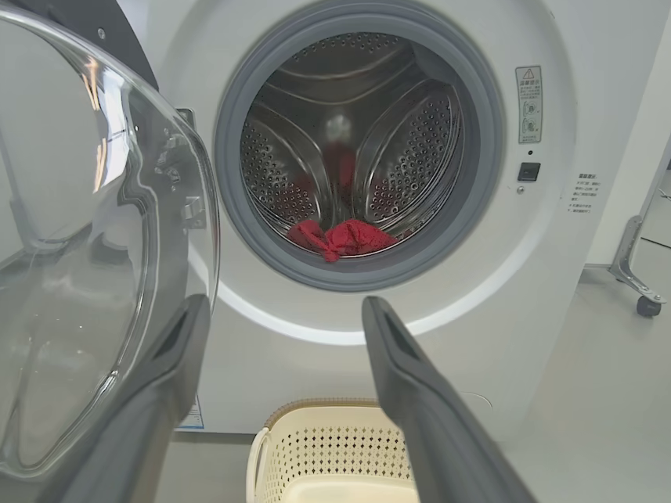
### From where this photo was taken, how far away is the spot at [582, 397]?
77.5cm

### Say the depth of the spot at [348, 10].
36.7cm

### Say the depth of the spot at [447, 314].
51.1cm

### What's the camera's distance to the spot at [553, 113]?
41.5cm

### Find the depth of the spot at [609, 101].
39.8cm

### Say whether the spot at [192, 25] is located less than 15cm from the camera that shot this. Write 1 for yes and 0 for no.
0

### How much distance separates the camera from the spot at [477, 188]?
44.8cm

